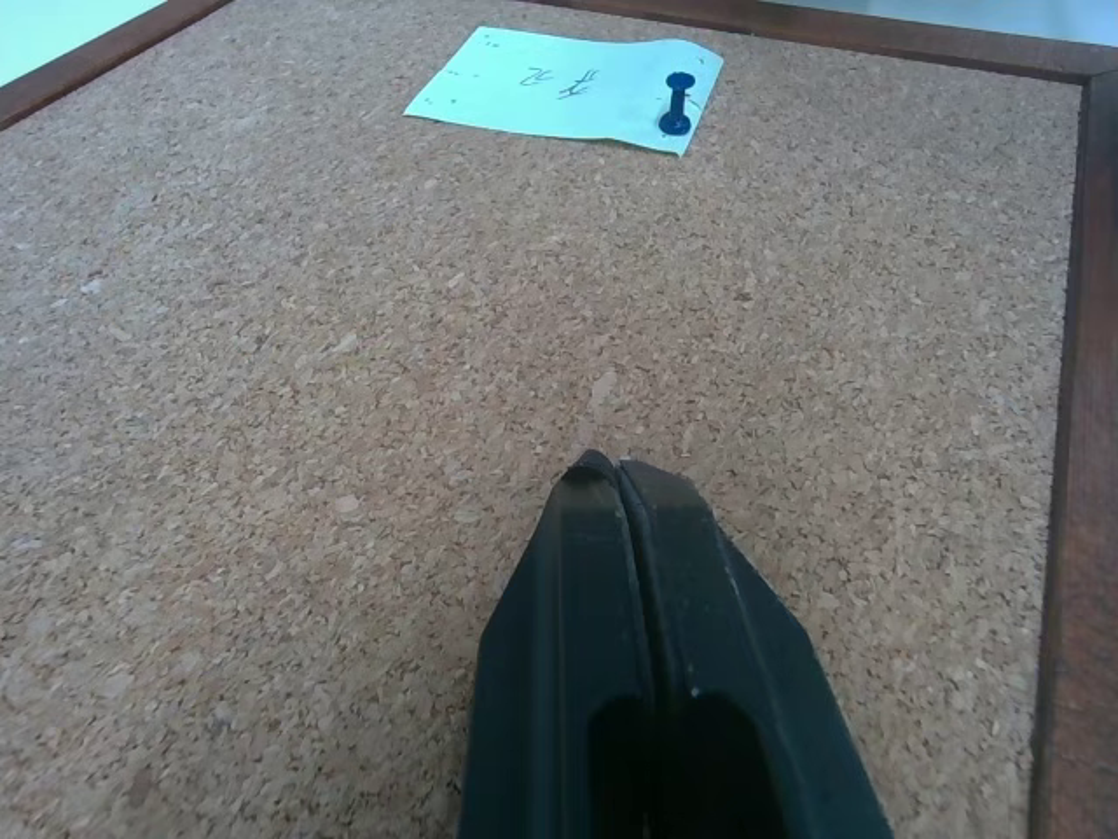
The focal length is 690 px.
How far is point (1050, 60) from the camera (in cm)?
17.8
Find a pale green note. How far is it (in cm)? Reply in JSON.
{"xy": [568, 88], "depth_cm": 18.5}
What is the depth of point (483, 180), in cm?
16.0
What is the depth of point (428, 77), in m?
0.19
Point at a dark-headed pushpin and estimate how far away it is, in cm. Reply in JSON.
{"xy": [675, 105], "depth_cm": 16.6}
